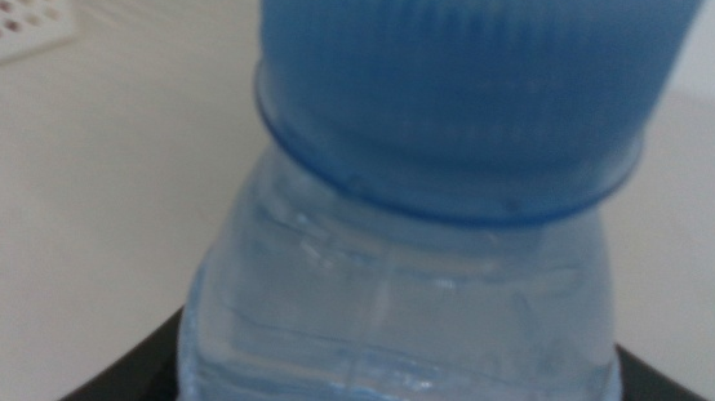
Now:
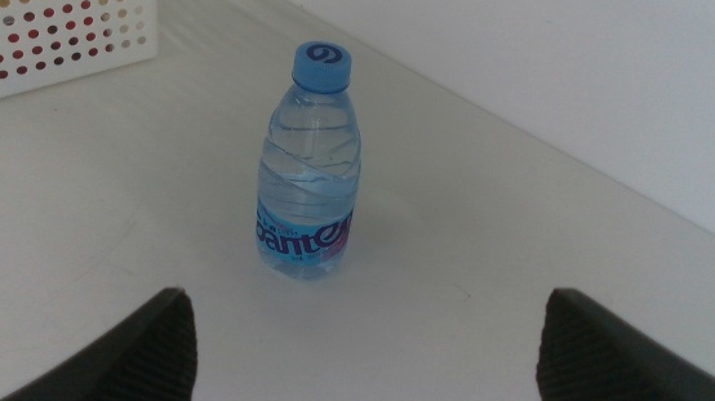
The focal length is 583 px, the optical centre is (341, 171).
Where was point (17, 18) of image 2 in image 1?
out of view
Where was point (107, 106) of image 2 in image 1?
[28, 93]
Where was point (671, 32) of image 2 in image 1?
out of view
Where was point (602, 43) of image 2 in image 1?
out of view
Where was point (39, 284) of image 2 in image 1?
out of view
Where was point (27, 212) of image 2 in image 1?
out of view
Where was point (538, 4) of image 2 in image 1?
out of view
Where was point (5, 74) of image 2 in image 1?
out of view
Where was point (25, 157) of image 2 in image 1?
out of view
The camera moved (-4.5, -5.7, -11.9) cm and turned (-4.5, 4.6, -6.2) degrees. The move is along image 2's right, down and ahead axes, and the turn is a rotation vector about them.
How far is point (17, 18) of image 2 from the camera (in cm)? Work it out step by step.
Same point in image 1: out of view, so can't triangulate
Depth by eye ≈ 45.9 cm
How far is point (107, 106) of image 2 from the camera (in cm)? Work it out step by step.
Same point in image 1: (28, 93)
Lens distortion: small
Without the rotation = (28, 93) rotated by (4.5, -4.6, 6.2) degrees = (-27, 2)
Parallax in x = -27 - 107 = -134 px
Pixels from centre = -27 - 341 = -368 px
Depth = (focal length · move right - pixels from centre · move ahead) / parallax = (583 · (-4.5) - (-368) · (-11.9)) / (-134) = (-2623.5 - 4379.2) / (-134) = -7002.7 / (-134) = 52.3 cm
